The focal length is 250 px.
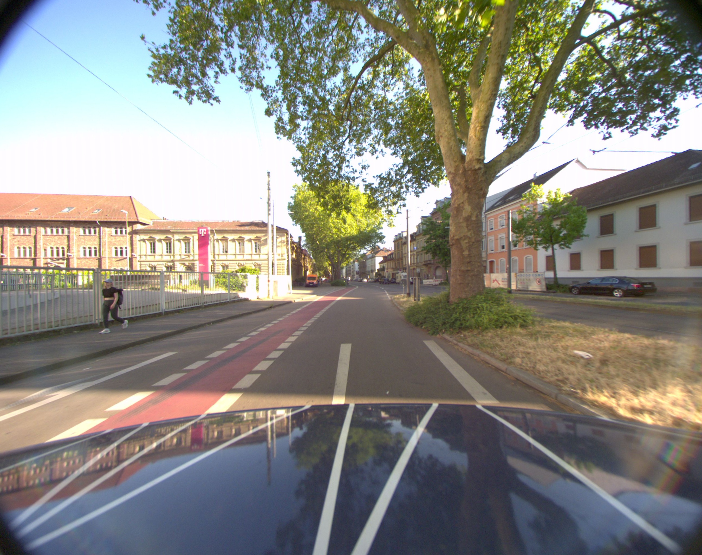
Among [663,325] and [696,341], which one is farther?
[663,325]

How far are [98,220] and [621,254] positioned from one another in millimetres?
67698

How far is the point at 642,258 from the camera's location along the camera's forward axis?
2048 centimetres

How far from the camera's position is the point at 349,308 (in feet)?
46.5

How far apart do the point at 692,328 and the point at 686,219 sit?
18.2 m

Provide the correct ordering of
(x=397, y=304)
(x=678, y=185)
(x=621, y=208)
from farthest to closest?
(x=621, y=208), (x=678, y=185), (x=397, y=304)

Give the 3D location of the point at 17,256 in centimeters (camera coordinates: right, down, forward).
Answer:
(-5296, -369, 3897)

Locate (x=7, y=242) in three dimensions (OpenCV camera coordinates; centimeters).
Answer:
(-5408, -596, 3866)

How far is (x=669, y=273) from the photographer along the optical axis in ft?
61.9

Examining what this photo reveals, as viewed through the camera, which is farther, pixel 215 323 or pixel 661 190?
pixel 661 190

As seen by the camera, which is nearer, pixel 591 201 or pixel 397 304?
pixel 397 304

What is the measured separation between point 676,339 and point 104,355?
1410cm

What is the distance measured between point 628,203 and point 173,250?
57911 mm

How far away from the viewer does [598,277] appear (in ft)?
78.3

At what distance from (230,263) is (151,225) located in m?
15.6

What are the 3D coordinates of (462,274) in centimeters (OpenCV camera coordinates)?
(318, -15, 713)

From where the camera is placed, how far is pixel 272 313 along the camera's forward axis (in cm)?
1333

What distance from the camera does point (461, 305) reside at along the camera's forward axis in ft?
23.0

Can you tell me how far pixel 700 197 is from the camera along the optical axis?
17.3m

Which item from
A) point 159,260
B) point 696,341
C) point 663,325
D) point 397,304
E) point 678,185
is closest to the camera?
point 696,341

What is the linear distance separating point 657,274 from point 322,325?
27.4m

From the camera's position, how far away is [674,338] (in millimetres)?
6415

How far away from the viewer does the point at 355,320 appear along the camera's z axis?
1006cm
